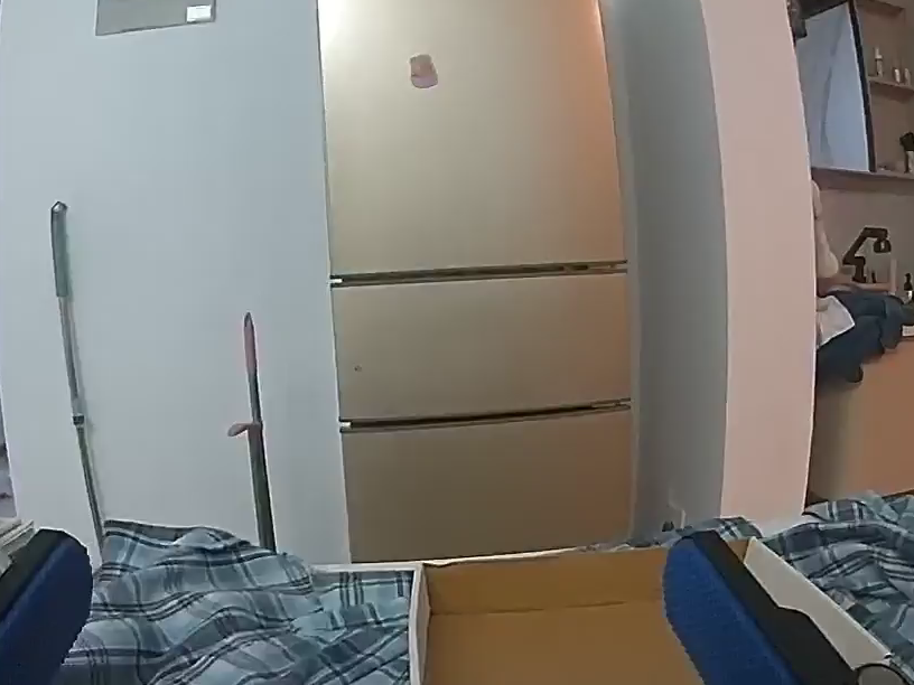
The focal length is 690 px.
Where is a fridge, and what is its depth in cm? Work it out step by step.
Location: (469, 122)
Edges: (329, 212), (620, 195)
Apparent span = √((620 - 329)² + (212 - 195)²) = 291 px
Actual span ≈ 51.7 cm
Depth = focal length × actual span / apparent span = 690 × 51.7 / 291 = 122.6 cm
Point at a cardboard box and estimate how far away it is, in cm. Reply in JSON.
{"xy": [538, 657], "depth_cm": 37.3}
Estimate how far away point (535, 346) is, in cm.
117.5
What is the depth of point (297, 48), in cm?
162.0
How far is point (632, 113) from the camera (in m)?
1.656
